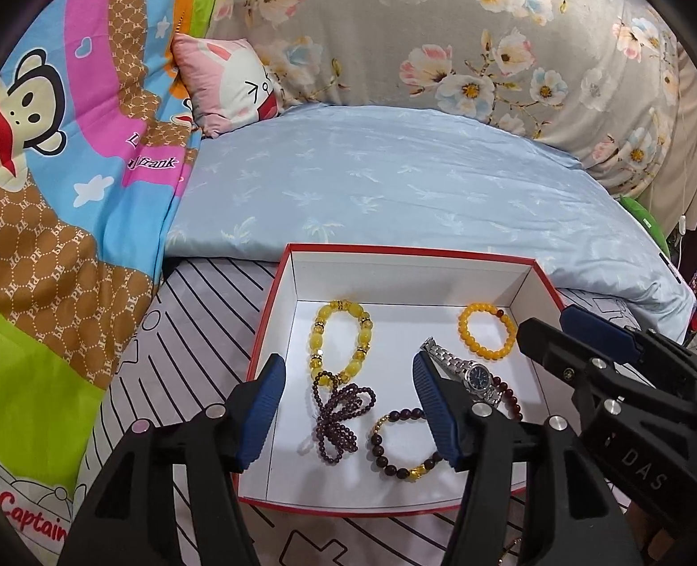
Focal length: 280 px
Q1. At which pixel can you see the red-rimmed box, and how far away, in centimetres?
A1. x=276, y=303, 18.1 centimetres

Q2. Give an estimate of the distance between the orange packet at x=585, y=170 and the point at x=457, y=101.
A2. I can't see the orange packet here.

